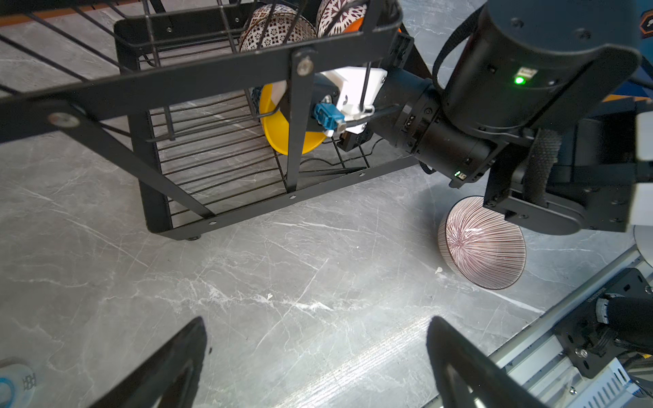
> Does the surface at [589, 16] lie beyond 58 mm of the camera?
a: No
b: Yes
b: Yes
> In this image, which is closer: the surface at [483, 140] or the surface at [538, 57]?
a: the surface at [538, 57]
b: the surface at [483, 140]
a: the surface at [538, 57]
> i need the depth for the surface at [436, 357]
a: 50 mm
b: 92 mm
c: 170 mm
b: 92 mm
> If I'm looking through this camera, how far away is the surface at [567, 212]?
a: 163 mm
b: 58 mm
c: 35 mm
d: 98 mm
a: 163 mm
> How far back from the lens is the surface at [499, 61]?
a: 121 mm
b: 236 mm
a: 121 mm
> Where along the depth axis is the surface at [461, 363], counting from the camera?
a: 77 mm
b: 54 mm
a: 77 mm
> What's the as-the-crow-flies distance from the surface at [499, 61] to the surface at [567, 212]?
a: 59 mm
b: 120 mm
b: 120 mm
